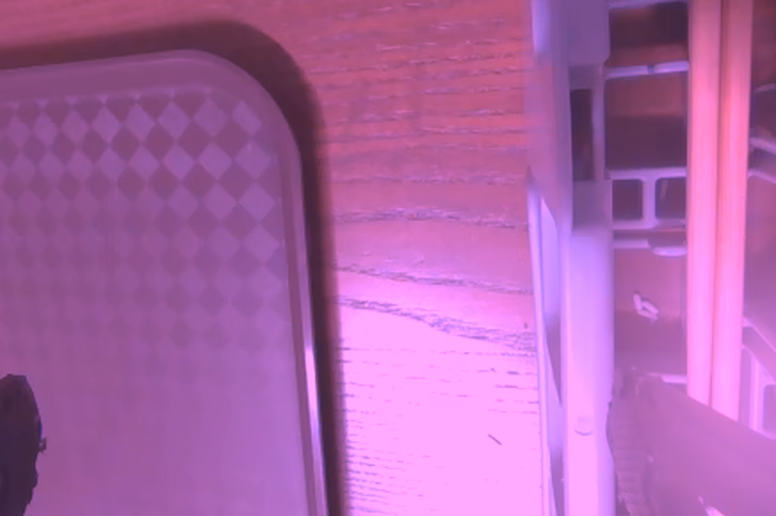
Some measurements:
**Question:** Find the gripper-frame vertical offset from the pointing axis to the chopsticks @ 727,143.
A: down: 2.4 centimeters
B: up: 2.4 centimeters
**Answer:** B

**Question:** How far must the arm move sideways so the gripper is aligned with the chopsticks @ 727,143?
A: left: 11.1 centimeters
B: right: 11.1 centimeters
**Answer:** B

